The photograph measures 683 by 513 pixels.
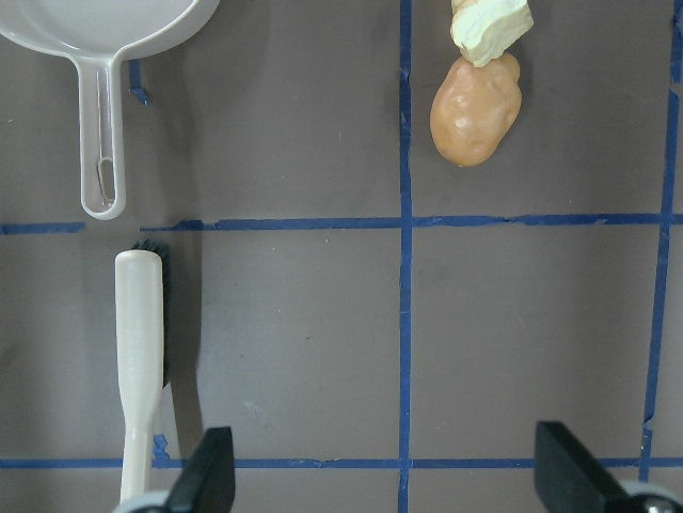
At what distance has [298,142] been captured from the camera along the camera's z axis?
450 millimetres

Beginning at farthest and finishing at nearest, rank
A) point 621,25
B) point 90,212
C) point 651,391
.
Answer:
point 651,391
point 621,25
point 90,212

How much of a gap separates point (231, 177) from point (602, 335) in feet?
1.238

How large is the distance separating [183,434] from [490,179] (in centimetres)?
38.5

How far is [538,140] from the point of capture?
44.4 centimetres

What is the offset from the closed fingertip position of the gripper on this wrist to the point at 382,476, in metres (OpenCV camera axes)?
(0.027, 0.160, 0.333)

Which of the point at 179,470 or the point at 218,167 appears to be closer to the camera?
the point at 218,167

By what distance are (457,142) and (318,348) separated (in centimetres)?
22.7

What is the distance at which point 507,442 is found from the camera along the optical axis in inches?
19.11

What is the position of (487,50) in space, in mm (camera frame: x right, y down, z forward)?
(107, -153, 369)

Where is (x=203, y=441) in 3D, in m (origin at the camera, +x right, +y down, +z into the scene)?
(-0.038, 0.051, 0.136)

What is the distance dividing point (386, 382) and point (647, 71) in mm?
365

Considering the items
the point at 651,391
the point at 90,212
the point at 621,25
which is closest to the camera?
the point at 90,212

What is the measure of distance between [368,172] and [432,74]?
4.02 inches

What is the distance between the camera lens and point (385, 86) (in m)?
0.441

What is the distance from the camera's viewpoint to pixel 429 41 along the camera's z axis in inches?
17.11

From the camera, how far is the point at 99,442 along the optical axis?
19.58 inches

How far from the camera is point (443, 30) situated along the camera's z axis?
0.433 meters

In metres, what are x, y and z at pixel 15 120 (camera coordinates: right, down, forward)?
(-0.304, -0.126, 0.456)

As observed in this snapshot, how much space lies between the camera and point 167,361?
1.576 feet

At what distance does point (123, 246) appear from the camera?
0.469m

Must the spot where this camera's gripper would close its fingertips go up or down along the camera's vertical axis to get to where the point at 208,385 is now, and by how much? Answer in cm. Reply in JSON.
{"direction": "down", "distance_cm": 6.8}

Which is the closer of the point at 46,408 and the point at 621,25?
the point at 621,25

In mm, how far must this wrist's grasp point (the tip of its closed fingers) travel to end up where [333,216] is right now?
314

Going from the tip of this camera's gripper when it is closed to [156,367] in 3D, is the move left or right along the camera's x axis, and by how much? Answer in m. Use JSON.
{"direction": "left", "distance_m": 0.174}

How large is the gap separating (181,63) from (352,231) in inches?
8.45
